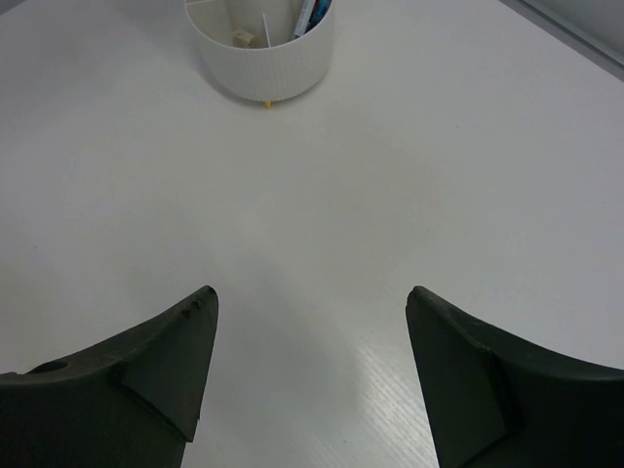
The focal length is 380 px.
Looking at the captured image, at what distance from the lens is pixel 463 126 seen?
42.2 cm

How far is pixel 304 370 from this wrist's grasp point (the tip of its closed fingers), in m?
0.22

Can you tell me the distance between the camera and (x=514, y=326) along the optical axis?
0.35 meters

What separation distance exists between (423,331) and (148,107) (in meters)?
0.43

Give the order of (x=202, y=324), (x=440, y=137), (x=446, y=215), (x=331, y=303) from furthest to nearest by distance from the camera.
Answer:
(x=440, y=137) → (x=446, y=215) → (x=331, y=303) → (x=202, y=324)

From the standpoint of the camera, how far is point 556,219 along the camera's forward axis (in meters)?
0.38

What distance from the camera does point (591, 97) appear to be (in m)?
0.43

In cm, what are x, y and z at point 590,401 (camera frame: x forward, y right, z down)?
(5.0, 3.6, 2.2)

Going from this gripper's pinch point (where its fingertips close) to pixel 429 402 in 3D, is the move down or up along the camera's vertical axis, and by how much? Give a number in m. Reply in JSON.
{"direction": "down", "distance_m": 0.029}

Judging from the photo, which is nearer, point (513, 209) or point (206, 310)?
point (206, 310)

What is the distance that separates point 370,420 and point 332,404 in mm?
34

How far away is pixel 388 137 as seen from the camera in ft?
1.38

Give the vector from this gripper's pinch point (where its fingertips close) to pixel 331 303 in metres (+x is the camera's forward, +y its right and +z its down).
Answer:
(0.213, 0.016, 0.040)

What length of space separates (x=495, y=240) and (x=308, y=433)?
0.25 metres

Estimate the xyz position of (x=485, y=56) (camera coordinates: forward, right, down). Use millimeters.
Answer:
(454, 201, -216)

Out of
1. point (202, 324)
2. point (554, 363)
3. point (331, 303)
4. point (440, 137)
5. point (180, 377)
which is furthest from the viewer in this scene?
point (440, 137)

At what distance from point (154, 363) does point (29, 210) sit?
1.371 feet

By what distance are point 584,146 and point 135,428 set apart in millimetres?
484

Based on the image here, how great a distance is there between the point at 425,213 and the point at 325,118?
154mm

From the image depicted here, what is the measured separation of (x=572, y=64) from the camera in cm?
44.6

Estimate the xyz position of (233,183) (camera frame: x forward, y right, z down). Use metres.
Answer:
(0.407, -0.088, -0.056)

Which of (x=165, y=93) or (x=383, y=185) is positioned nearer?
(x=383, y=185)

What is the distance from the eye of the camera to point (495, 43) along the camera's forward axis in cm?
45.9

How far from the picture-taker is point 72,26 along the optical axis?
0.49m

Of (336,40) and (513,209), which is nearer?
(513,209)

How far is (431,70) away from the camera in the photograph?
44.9cm

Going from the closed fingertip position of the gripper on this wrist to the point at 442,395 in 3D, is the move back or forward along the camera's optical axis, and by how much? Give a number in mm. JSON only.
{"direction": "back", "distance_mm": 40}
